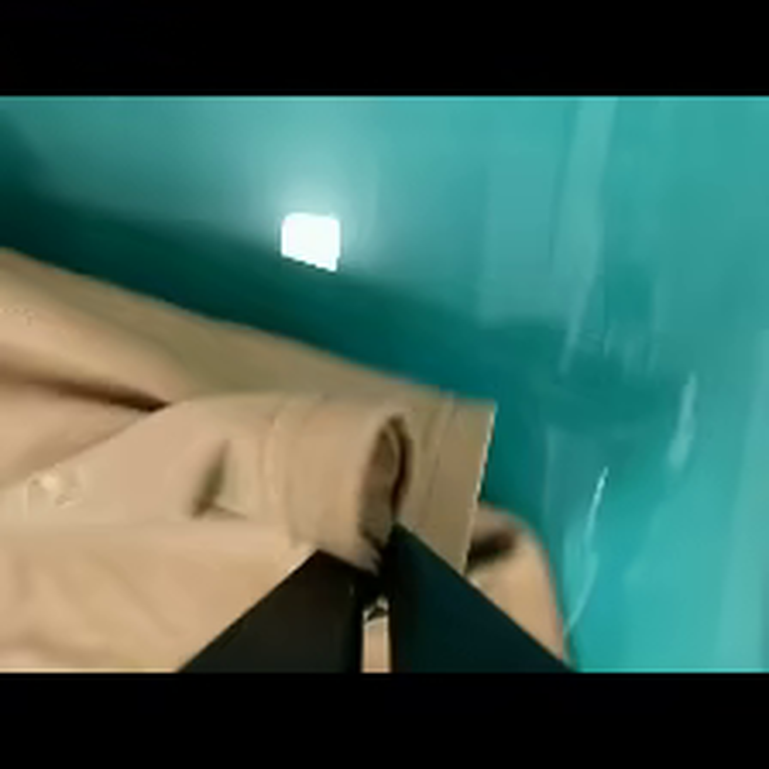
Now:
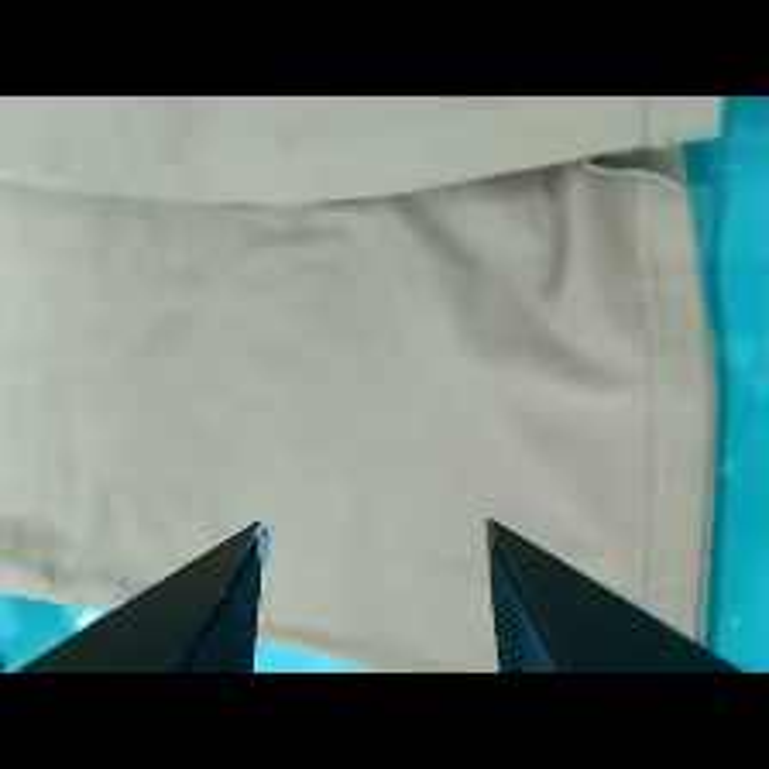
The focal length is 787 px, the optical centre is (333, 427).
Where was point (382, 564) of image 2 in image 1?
hidden
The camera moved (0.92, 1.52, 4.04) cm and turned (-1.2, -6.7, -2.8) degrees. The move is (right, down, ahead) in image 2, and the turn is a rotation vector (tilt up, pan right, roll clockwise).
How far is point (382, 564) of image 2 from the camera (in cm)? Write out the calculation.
Same point in image 1: hidden, so can't triangulate
Depth ≈ 34.8 cm
